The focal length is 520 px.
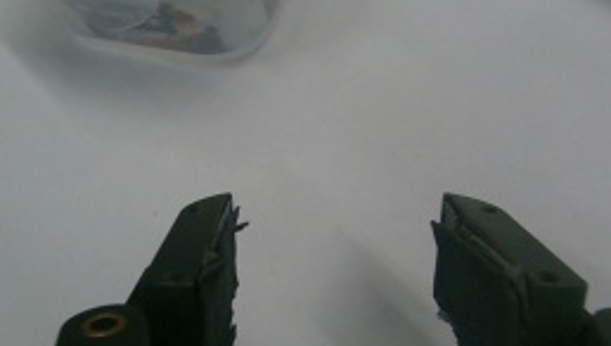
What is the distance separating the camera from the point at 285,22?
0.185m

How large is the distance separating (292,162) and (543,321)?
9.8 centimetres

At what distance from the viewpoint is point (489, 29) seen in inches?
6.82

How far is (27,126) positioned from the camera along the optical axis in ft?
0.577

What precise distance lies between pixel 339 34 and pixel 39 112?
0.108 meters

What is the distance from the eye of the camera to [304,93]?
0.169 metres

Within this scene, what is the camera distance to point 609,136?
0.149 metres

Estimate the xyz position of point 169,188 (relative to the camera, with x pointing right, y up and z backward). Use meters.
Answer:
(-0.042, -0.005, -0.158)

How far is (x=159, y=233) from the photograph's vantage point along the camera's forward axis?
0.495 ft

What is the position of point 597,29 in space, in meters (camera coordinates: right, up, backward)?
(0.093, 0.045, -0.168)

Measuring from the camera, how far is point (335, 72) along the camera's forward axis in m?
0.172

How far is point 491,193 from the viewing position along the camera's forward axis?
145 mm

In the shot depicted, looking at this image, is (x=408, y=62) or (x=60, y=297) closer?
(x=60, y=297)

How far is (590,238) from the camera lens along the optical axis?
13.5 centimetres

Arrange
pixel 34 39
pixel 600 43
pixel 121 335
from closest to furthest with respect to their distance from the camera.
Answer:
pixel 121 335
pixel 600 43
pixel 34 39

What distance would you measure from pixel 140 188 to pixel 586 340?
129mm

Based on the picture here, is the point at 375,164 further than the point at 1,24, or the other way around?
the point at 1,24

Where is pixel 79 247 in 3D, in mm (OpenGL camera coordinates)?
(-68, -22, -152)

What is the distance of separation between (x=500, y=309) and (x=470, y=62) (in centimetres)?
11.1

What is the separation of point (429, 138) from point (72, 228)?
11.2 centimetres

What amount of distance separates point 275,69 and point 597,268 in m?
0.112

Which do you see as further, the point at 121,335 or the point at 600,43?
the point at 600,43

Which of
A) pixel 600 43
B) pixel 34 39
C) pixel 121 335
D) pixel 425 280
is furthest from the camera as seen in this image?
pixel 34 39
